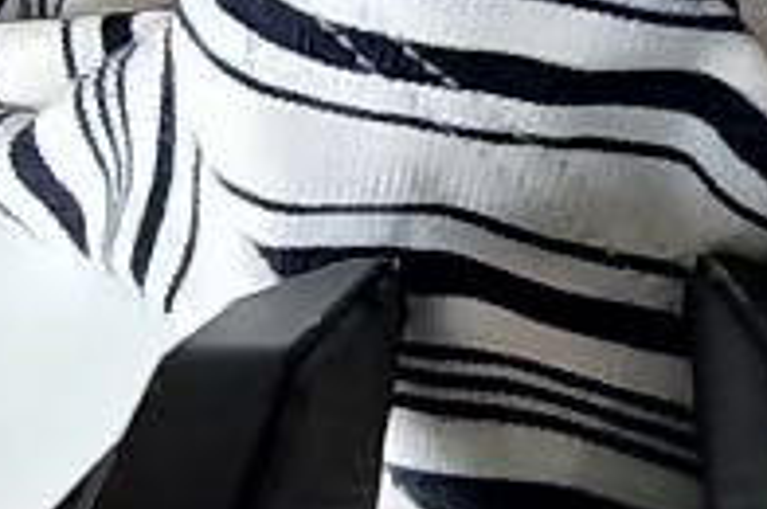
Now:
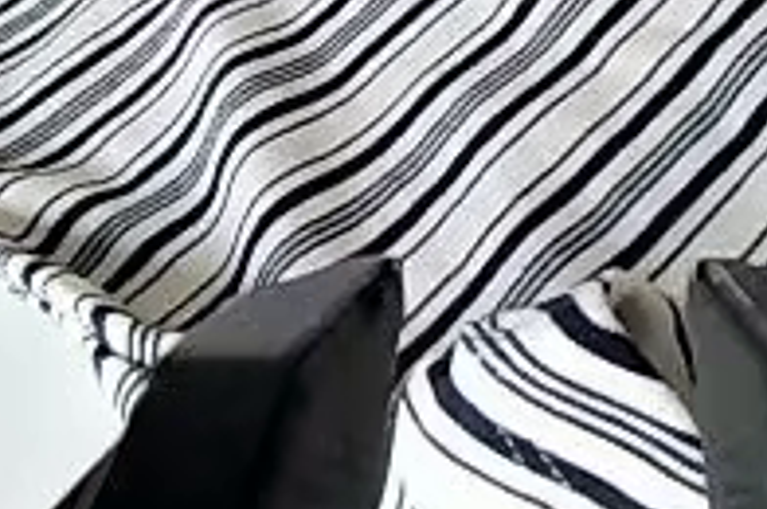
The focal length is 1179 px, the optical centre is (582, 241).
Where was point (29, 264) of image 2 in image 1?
out of view
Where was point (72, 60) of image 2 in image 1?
out of view
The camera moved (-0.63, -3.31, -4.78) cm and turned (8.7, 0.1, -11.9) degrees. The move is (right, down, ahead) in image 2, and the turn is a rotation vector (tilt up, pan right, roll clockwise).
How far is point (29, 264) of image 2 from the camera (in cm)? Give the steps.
Match in image 1: out of view, so can't triangulate
Estimated depth ~ 21.0 cm
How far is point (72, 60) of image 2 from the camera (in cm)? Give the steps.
Match in image 1: out of view, so can't triangulate
Estimated depth ~ 24.8 cm
